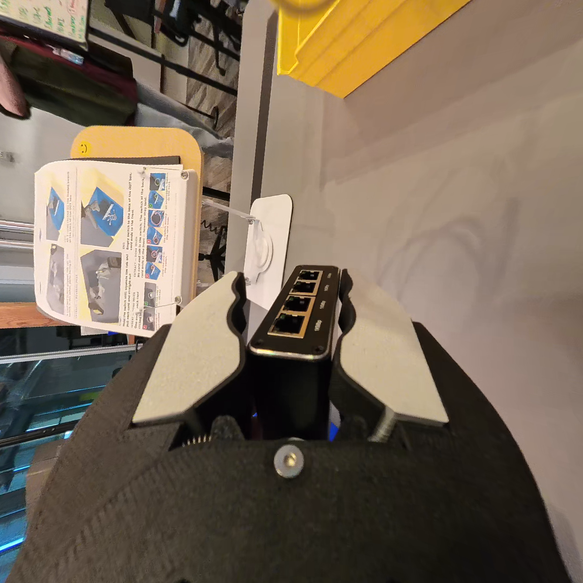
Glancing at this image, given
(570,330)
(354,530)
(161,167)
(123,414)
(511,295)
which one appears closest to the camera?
(354,530)

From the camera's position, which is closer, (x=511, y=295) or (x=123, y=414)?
(x=123, y=414)

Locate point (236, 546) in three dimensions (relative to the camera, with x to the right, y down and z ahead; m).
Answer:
(-0.009, 0.041, 0.039)

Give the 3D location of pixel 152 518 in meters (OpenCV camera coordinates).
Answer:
(-0.024, 0.039, 0.042)

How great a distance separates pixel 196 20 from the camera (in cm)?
224.5

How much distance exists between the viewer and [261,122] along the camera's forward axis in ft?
1.775

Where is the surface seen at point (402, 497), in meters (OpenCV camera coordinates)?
(0.020, 0.037, 0.044)

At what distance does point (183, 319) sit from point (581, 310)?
0.251 m

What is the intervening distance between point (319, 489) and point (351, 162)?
0.367 metres

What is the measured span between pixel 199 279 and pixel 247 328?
2.964 m

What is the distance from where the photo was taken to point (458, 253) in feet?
0.748

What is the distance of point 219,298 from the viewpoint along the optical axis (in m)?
0.102

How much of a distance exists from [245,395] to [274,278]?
0.411 metres

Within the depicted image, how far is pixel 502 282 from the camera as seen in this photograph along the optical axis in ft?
0.661

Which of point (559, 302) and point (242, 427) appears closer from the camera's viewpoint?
point (242, 427)

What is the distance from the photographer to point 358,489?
0.045 m

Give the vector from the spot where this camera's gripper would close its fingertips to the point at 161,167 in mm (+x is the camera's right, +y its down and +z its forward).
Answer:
(-203, -184, 240)

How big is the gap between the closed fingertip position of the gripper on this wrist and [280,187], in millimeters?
386

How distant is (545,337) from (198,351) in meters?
0.242

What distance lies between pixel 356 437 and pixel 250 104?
722mm

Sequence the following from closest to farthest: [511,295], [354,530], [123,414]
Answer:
[354,530] → [123,414] → [511,295]

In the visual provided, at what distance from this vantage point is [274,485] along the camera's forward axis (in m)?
0.046

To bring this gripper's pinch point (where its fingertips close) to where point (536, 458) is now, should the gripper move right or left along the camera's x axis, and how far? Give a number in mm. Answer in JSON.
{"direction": "right", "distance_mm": 184}

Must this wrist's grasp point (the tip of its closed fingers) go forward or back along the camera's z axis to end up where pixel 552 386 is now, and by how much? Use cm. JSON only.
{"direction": "forward", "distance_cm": 3.5}

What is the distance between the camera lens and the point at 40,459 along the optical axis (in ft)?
8.923

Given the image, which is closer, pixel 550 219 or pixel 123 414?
pixel 123 414

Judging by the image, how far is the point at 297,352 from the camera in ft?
0.251
